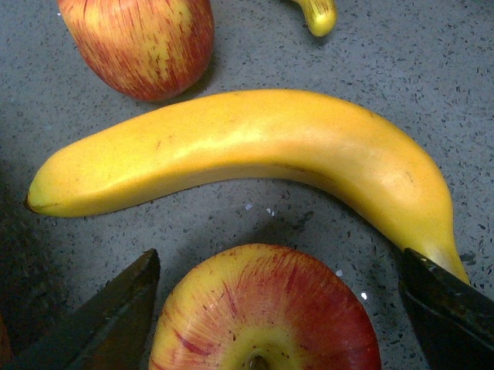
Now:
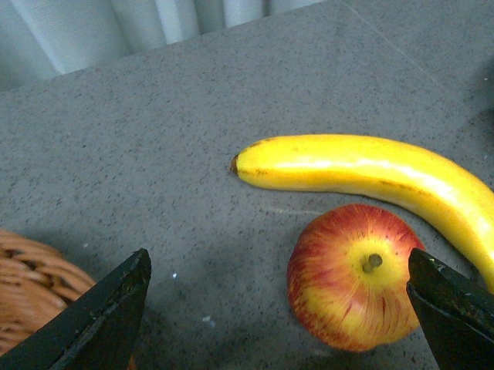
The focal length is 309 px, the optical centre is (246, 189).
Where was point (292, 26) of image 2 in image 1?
out of view
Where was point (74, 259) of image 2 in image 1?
out of view
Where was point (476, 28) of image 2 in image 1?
out of view
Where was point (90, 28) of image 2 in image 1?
out of view
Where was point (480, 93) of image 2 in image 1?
out of view
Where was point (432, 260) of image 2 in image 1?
on the gripper
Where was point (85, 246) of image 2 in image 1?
out of view
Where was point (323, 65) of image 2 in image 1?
out of view
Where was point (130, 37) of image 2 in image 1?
out of view
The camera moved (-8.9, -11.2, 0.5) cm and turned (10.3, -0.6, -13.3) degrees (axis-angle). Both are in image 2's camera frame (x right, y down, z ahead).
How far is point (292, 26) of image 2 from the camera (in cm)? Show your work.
Same point in image 1: out of view, so can't triangulate
Estimated depth ≈ 35.3 cm
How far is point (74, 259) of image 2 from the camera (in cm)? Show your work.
Same point in image 1: out of view, so can't triangulate
Estimated depth ≈ 21.0 cm
